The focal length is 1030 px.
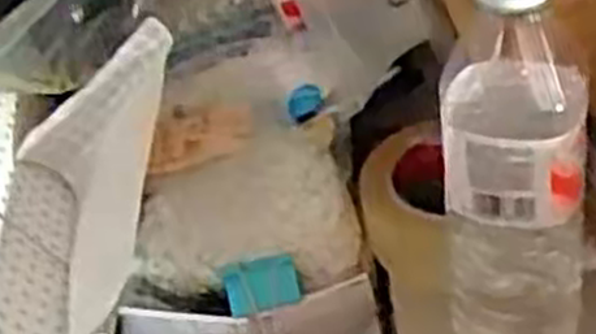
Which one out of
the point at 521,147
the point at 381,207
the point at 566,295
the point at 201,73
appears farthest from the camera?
the point at 201,73

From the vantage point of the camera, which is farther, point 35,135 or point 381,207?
point 35,135

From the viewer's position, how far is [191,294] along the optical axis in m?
0.619

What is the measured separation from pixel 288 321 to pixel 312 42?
0.687 ft

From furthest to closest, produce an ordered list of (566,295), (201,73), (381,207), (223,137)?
(201,73)
(223,137)
(381,207)
(566,295)

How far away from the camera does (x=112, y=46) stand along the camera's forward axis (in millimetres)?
660

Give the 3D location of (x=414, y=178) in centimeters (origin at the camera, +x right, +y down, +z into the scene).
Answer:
(7.2, 0.7, 63.4)

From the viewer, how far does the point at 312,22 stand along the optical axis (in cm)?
70.8

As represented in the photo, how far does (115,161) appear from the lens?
704mm

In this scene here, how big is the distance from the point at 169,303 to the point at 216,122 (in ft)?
0.399

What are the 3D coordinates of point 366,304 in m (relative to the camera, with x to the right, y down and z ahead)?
(0.041, 0.082, 0.616)

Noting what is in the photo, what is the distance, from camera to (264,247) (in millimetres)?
610

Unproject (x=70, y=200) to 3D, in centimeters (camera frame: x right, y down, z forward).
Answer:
(-15.7, 2.3, 72.1)

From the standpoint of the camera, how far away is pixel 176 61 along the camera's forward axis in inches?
29.73

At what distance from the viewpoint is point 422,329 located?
1.885 ft

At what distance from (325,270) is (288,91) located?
15.4 cm

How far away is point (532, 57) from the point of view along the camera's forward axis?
1.564 feet

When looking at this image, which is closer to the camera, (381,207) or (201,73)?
(381,207)

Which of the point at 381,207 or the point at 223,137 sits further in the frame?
the point at 223,137

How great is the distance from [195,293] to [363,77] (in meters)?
0.186

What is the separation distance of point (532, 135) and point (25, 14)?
36.9 centimetres

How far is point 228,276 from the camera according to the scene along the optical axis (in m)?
0.610

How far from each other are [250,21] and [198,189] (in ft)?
0.490
